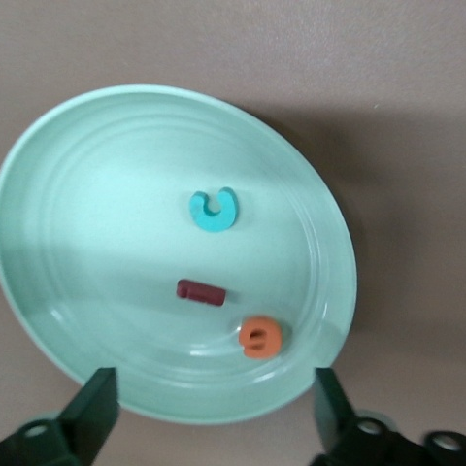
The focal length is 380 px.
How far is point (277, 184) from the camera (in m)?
0.179
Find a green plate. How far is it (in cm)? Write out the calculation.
Position in the image: (44, 175)
Endpoints: (5, 159), (341, 347)
Span in pixels = √((341 − 5)² + (347 − 159)²) = 385 px
Physical span ≈ 19.3 cm
Depth = focal length × physical span / span in pixels = 380 × 19.3 / 385 = 19.0 cm
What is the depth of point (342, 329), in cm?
19.1
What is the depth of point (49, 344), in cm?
23.1
